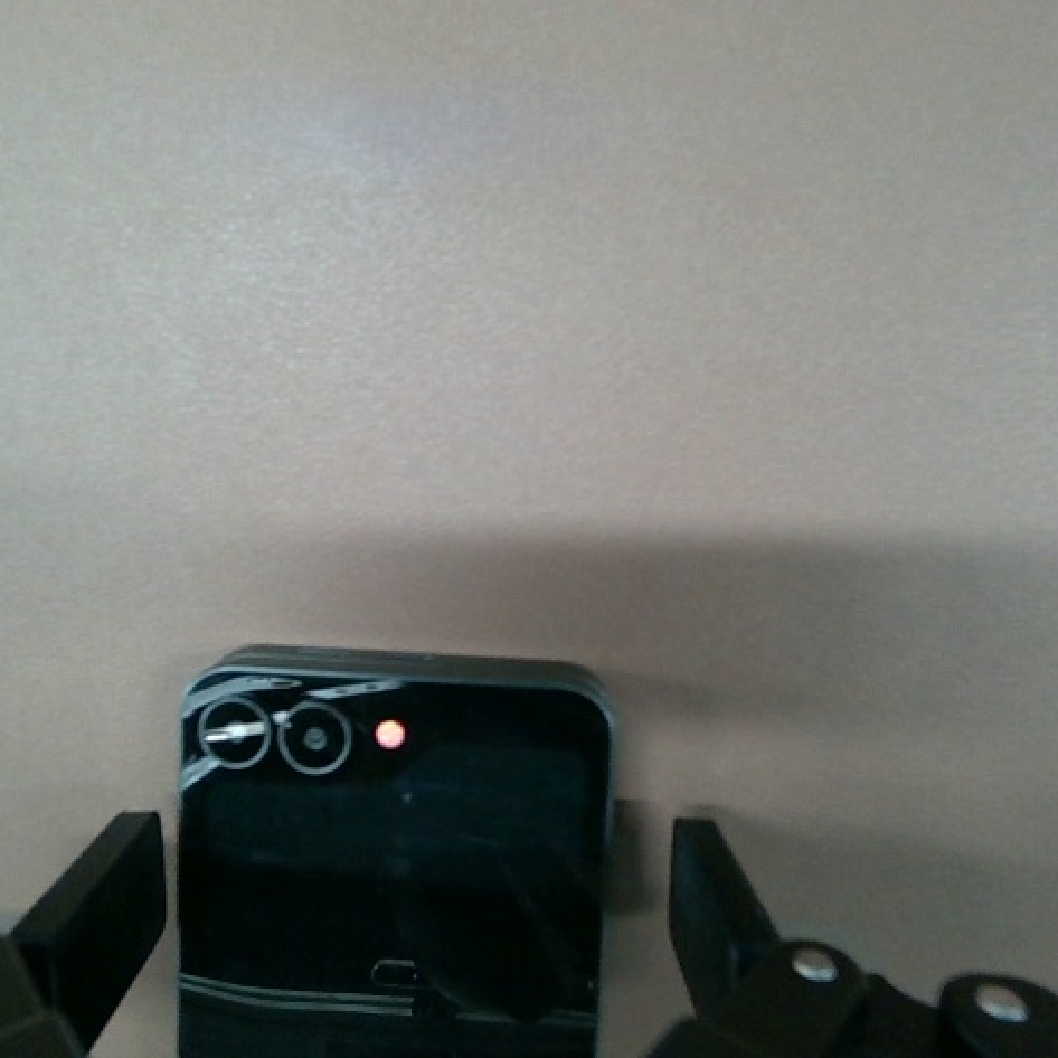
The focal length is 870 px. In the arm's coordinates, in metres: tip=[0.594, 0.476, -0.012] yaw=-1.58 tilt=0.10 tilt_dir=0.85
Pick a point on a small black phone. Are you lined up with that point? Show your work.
Small black phone: pixel (394, 817)
Where the gripper would land: (425, 839)
Error right in the picture ~ -0.001 m
Error up in the picture ~ 0.014 m
Picture right, in the arm's axes = (cos(yaw), sin(yaw)) = (cos(-1.58), sin(-1.58)) = (-0.009, -1.000)
Picture up, in the arm's axes = (-sin(yaw), cos(yaw)) = (1.000, -0.009)
Move = error right * picture right + error up * picture up = -0.001 * (-0.009, -1.000) + 0.014 * (1.000, -0.009) = (0.014, 0.001) m
Target = tip + move = (0.594, 0.476) + (0.014, 0.001) = (0.608, 0.477) m
Distance to move = sqrt(0.014**2 + 0.001**2) = 0.014 m
Lined up (within 0.02 m)? 0.014 < 0.02, so yes
